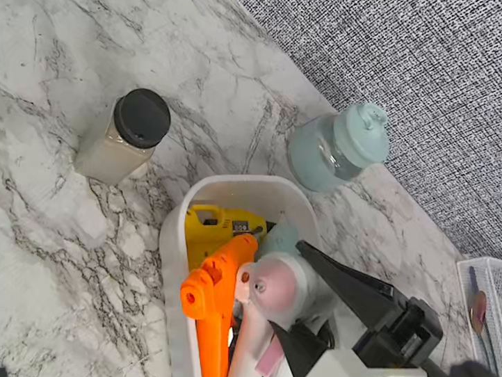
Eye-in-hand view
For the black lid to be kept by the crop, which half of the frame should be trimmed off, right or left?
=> right
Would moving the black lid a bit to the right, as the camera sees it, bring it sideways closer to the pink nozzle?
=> yes
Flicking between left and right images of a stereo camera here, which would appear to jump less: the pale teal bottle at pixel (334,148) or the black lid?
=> the pale teal bottle
